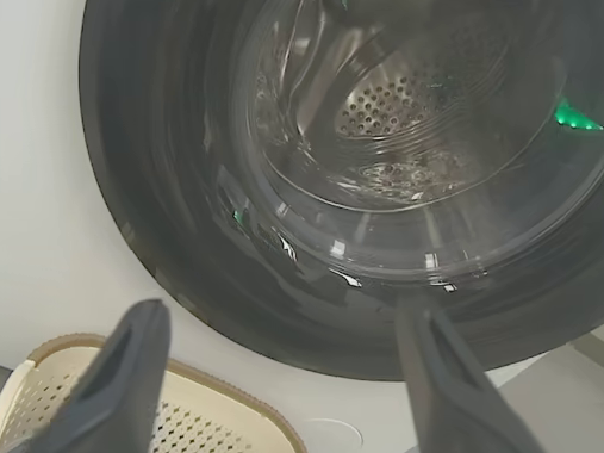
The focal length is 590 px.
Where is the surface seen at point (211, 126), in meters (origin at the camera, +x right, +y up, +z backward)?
(-0.064, 0.069, -0.408)

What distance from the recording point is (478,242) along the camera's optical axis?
52.0cm

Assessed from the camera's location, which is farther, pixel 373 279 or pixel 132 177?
pixel 373 279

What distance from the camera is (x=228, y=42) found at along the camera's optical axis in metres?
0.379

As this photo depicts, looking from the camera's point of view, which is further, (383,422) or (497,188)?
(383,422)

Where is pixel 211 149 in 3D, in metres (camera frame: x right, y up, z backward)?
(-0.065, 0.054, -0.415)

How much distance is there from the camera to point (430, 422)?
0.088 metres

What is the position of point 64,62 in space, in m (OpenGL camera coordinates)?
(-0.156, 0.107, -0.378)

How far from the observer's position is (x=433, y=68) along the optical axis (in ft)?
1.509

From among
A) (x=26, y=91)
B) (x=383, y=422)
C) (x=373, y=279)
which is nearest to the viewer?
(x=26, y=91)

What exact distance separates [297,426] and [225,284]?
0.258 meters

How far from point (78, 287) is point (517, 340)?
15.06 inches

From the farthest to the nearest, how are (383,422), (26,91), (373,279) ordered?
(383,422), (373,279), (26,91)

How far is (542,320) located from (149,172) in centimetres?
35.0

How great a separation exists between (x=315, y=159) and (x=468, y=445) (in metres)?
0.428

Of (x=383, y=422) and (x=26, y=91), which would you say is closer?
(x=26, y=91)

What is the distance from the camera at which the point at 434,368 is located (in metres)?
0.090

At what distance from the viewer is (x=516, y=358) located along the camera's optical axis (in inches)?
20.68

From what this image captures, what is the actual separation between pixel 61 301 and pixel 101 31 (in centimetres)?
25.9

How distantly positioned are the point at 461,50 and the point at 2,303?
434 millimetres

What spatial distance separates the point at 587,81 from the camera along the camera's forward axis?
43.6 cm

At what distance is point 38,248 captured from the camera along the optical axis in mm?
470

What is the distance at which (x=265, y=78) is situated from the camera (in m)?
0.425
